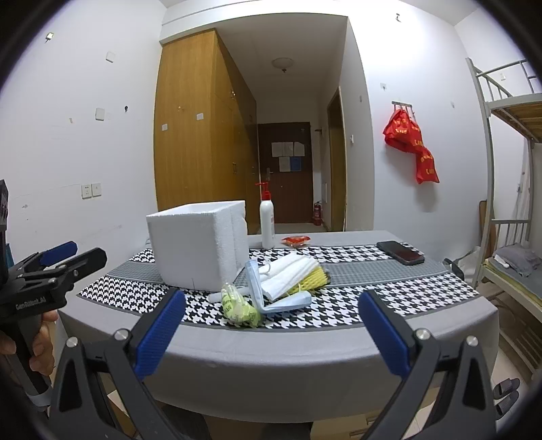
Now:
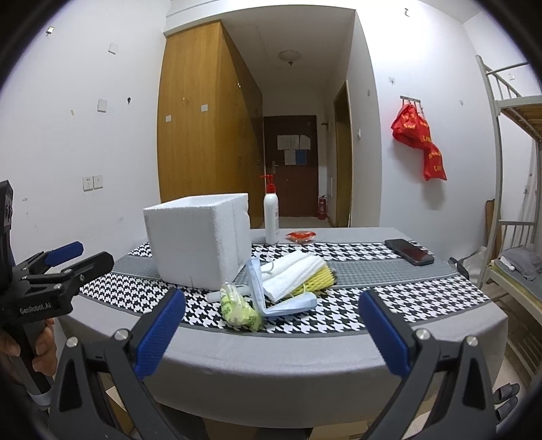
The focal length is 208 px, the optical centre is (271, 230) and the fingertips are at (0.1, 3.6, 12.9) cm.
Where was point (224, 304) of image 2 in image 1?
[225, 302]
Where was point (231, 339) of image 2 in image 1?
[232, 334]
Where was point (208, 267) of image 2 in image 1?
[208, 269]
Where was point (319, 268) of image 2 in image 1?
[313, 268]
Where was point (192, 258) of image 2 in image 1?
[193, 261]
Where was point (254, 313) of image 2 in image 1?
[253, 310]
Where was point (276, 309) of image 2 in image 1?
[274, 307]
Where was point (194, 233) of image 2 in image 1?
[194, 237]
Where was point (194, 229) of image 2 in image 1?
[194, 235]
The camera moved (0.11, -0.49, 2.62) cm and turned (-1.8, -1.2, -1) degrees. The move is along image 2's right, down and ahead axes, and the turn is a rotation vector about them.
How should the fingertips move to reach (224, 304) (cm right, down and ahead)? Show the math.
Match in image 1: (225, 302)
Lens distortion: small
Without the rotation = (225, 302) rotated by (1.8, 1.2, 1) degrees = (229, 294)
Shift in y = 294 - 304 = -10 px
Pixels from centre = 294 - 230 = 64 px
Depth = (focal length * move down - pixels from centre * move ahead) / shift = (208 * (-0.49) - 64 * 2.62) / (-10) = (-101.92 - 167.68) / (-10) = -269.6 / (-10) = 27.0 cm
Right of the camera ≈ -6.5 cm
Down from the camera ≈ 10.2 cm
From the fingertips = (right, down, depth) - fingertips = (-6.5, 10.2, 27.0) - (0.1, 3.6, 12.9) = (-6.6, 6.6, 14.1) cm
Would the fingertips close on that exact spot? no
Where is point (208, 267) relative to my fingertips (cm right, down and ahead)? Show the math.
Match in image 1: (208, 269)
Lens distortion: small
Without the rotation = (208, 269) rotated by (1.8, 1.2, 1) degrees = (212, 261)
Shift in y = 261 - 267 = -6 px, too small to triangulate
Estimated depth ≈ 33.7 cm
Right of the camera ≈ -10.7 cm
Down from the camera ≈ 6.2 cm
From the fingertips = (right, down, depth) - fingertips = (-10.7, 6.2, 33.7) - (0.1, 3.6, 12.9) = (-10.8, 2.6, 20.8) cm
Would the fingertips close on that exact spot? no
